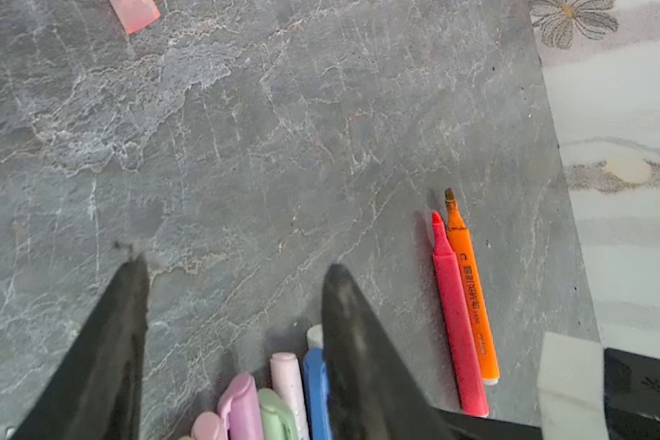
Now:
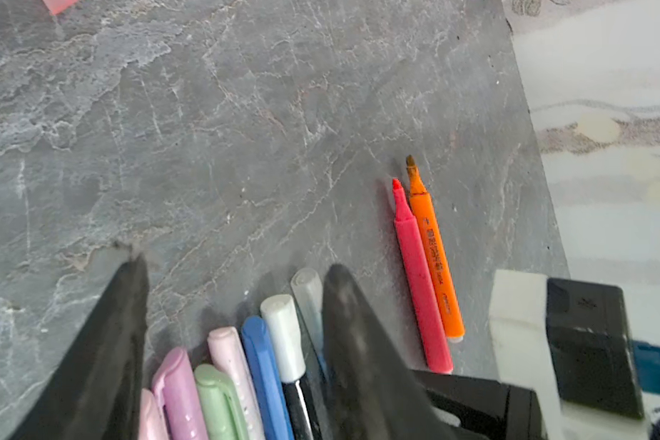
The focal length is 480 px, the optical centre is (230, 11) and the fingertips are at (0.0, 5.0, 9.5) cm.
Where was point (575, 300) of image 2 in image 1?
[638, 378]
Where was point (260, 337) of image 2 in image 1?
[316, 370]
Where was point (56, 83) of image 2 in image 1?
[126, 103]
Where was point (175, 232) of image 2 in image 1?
[231, 259]
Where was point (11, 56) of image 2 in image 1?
[86, 75]
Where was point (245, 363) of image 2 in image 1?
[302, 392]
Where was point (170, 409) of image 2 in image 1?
[235, 434]
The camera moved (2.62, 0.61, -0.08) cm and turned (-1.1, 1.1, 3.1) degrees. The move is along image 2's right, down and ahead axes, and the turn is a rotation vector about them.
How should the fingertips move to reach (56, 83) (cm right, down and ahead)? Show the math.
Same point in image 1: (126, 103)
Lens distortion: small
With the camera's turn undone = (126, 103) rotated by (1.1, -1.1, -3.1) degrees = (122, 100)
Parallax in x = 122 - 56 = 66 px
Pixels from centre = 122 - 230 = -108 px
Depth = (focal length * move right - pixels from centre * move ahead) / parallax = (480 * 2.62 - (-108) * (-0.08)) / 66 = (1257.6 - 8.64) / 66 = 1248.96 / 66 = 18.9 cm
Right of the camera = (x - centre x) * depth / focal length = (56 - 230) * 18.9 / 480 = -6.9 cm
Down from the camera = (y - centre y) * depth / focal length = (83 - 11) * 18.9 / 480 = 2.8 cm
Offset = (right, down, depth) - fingertips = (-6.9, 2.8, 18.9) - (0.0, 5.0, 9.5) = (-6.9, -2.2, 9.4) cm
Between the fingers? no
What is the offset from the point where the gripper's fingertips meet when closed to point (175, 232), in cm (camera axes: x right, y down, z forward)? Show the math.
Same point in image 1: (231, 259)
Lens distortion: small
With the camera's turn undone = (231, 259) rotated by (1.1, -1.1, -3.1) degrees = (235, 247)
Parallax in x = 235 - 175 = 60 px
Pixels from centre = 235 - 230 = 5 px
Depth = (focal length * move right - pixels from centre * move ahead) / parallax = (480 * 2.62 - 5 * (-0.08)) / 60 = (1257.6 - (-0.4)) / 60 = 1258 / 60 = 21.0 cm
Right of the camera: about -2.5 cm
Down from the camera: about 9.1 cm
Offset = (right, down, depth) - fingertips = (-2.5, 9.1, 21.0) - (0.0, 5.0, 9.5) = (-2.5, 4.1, 11.5) cm
Between the fingers? no
